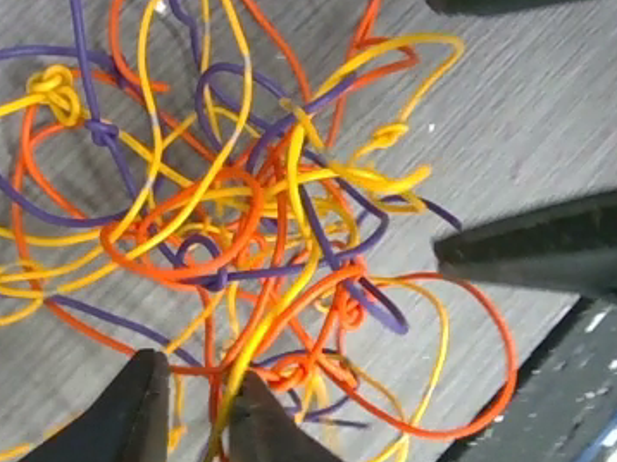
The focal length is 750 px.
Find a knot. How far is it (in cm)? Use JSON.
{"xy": [54, 85], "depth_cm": 16.8}
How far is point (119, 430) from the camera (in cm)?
10.2
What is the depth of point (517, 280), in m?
0.138
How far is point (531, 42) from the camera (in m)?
0.238
